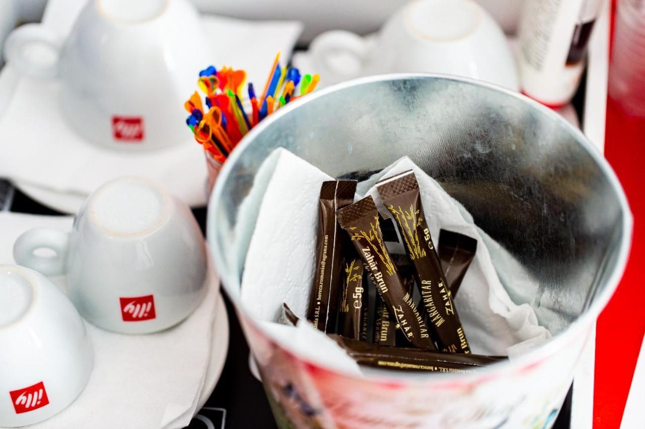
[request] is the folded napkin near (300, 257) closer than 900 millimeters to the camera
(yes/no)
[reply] Yes.
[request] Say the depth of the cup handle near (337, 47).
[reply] 578 millimeters.
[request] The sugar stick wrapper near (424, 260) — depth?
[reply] 449 millimeters.
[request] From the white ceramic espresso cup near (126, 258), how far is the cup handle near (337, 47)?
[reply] 177 millimeters.
